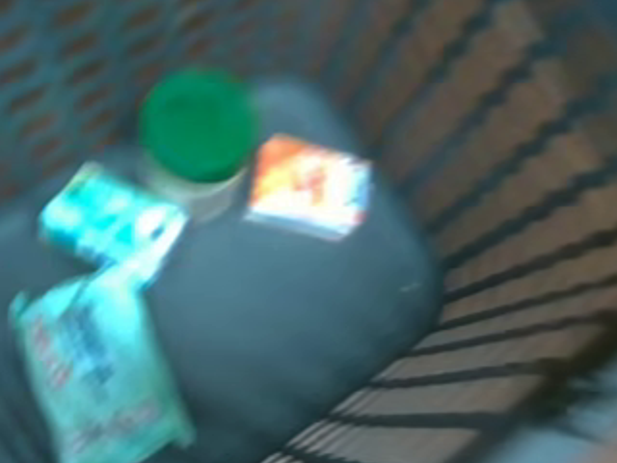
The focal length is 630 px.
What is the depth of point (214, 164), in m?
0.362
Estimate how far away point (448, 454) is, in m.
0.222
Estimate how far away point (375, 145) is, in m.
0.456
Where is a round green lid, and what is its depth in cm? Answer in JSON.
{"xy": [197, 116], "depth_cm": 36.6}
